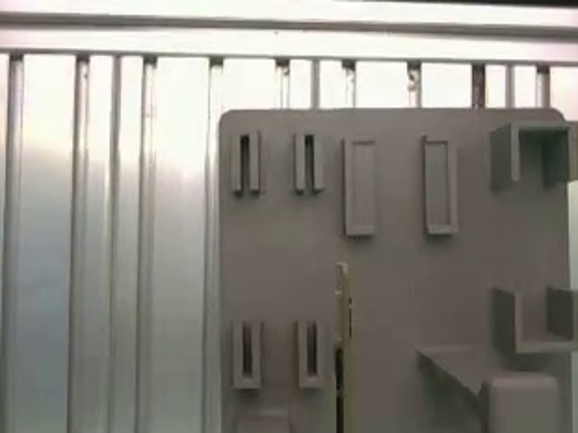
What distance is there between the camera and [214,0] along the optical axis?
44.4 centimetres

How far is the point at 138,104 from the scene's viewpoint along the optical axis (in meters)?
0.443

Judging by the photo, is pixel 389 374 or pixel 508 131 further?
pixel 389 374

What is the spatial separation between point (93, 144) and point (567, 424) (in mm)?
328

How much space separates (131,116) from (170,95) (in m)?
0.026

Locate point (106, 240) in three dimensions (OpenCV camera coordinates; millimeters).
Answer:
(-108, 14, 438)

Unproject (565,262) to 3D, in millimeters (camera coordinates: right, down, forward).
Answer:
(165, 28, 435)

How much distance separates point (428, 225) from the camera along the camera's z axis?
1.394 ft

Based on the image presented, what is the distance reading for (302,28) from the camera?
449 mm

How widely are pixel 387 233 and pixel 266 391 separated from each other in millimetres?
116

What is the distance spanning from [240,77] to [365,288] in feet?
0.481

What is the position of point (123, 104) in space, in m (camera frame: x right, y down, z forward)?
(-0.099, -0.067, 0.442)

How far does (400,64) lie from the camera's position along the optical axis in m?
0.447

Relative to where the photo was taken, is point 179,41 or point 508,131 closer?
point 508,131

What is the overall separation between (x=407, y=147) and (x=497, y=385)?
0.178m

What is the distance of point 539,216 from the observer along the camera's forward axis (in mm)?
437

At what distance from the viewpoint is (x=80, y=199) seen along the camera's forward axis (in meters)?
0.441

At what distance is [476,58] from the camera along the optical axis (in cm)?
44.6

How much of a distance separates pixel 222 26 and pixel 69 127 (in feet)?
0.360

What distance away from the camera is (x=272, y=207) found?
17.08 inches
